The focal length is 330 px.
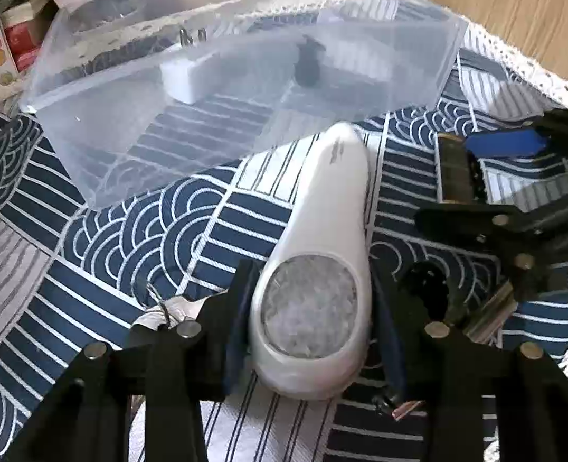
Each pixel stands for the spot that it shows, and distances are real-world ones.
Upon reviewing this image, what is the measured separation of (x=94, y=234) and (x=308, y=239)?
0.109 m

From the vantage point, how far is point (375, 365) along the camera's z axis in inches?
4.73

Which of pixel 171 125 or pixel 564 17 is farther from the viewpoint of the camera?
pixel 564 17

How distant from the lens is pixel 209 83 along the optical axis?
0.127 meters

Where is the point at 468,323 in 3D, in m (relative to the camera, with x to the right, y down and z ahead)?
(0.075, 0.041, 0.116)

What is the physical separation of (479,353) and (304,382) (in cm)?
4.9

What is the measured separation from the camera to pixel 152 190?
0.161m

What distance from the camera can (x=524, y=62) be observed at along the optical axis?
277mm

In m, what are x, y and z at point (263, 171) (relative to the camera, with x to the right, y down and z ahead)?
(-0.011, -0.032, 0.173)

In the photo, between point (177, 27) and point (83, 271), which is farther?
point (177, 27)

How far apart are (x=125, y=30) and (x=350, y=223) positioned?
25.4 cm

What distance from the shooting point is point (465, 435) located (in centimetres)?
4.5

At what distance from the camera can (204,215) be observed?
156 millimetres

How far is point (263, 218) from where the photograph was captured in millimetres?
157

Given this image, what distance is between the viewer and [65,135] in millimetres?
109

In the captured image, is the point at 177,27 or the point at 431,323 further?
the point at 177,27

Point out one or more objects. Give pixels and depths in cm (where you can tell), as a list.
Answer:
- clear plastic bin (114, 160)
- white plug adapter (192, 83): 12.2 cm

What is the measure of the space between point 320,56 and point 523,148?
136mm
